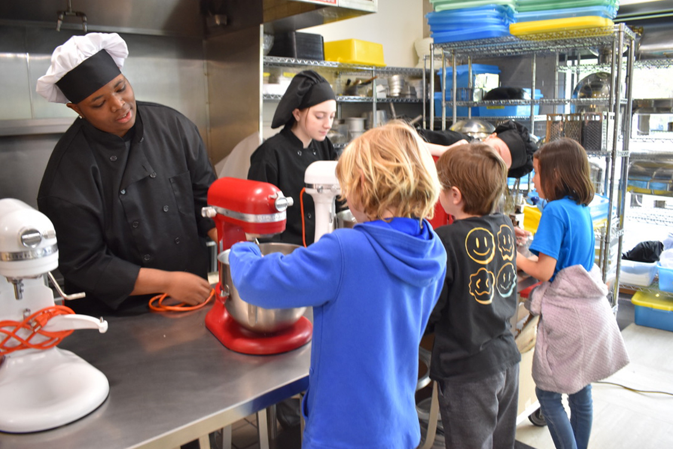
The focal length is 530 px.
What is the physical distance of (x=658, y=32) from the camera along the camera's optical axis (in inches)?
165

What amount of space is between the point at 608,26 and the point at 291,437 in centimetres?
312

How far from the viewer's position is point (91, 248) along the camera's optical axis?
1507 millimetres

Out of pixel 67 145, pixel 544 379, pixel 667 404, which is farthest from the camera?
pixel 667 404

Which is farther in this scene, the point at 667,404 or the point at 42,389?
the point at 667,404

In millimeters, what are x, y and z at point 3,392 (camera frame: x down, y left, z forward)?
(320, 634, 1015)

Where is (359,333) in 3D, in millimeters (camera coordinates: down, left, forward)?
(216, -45, 1051)

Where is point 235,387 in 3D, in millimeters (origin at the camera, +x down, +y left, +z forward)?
(344, 213, 1126)

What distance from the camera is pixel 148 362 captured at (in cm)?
125

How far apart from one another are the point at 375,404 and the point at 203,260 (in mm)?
997

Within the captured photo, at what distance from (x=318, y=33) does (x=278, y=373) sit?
360 cm

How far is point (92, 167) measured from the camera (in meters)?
1.56

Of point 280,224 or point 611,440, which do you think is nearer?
point 280,224

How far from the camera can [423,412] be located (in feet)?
6.55

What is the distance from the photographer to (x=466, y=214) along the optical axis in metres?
1.60

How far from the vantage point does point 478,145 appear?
5.39ft

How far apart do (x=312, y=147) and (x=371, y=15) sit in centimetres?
287

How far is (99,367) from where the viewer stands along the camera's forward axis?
123 cm

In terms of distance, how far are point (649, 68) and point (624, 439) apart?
10.7 feet

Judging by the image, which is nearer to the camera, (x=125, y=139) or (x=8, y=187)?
(x=125, y=139)

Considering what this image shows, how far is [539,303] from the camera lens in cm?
203

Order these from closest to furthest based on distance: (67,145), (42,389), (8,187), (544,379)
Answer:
(42,389)
(67,145)
(544,379)
(8,187)

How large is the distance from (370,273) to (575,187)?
51.1 inches
